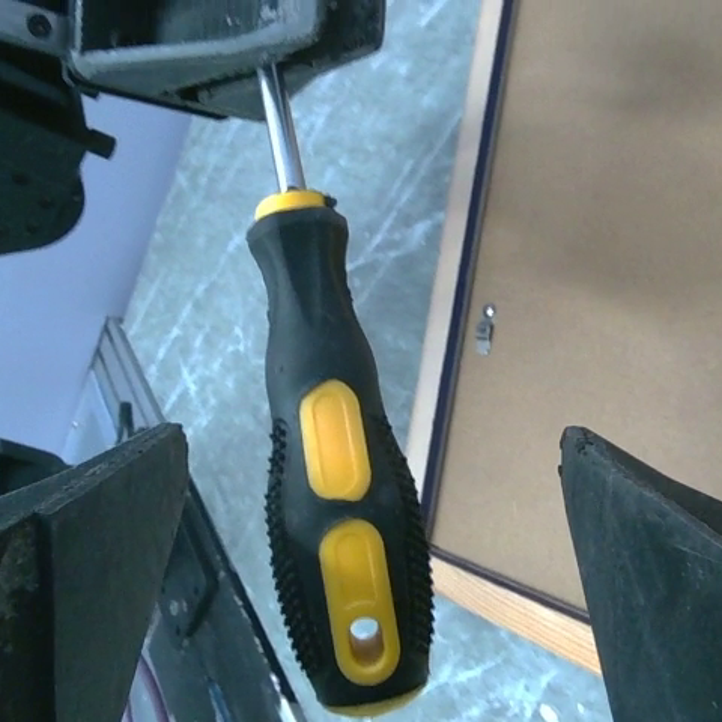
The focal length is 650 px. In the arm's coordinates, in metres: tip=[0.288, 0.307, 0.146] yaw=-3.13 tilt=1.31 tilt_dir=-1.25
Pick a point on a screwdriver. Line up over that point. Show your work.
Screwdriver: pixel (336, 497)
Spot straight below the gripper: (652, 479)
Error right in the image ~ 0.019 m (measured parallel to the ground, though from here the point appears left of the landing spot)
Error up in the image ~ -0.015 m
Image right, in the arm's axes = (cos(yaw), sin(yaw)) = (cos(-3.13), sin(-3.13)) = (-1.000, -0.012)
Image up, in the arm's axes = (-sin(yaw), cos(yaw)) = (0.012, -1.000)
Move = error right * image right + error up * image up = 0.019 * (-1.000, -0.012) + (-0.015) * (0.012, -1.000) = (-0.019, 0.015) m
Target = tip + move = (0.288, 0.307) + (-0.019, 0.015) = (0.269, 0.322) m
Length of the move = sqrt((-0.019)**2 + 0.015**2) = 0.024 m
Lined up before the move (within 0.02 m)? 0.024 >= 0.02, so no
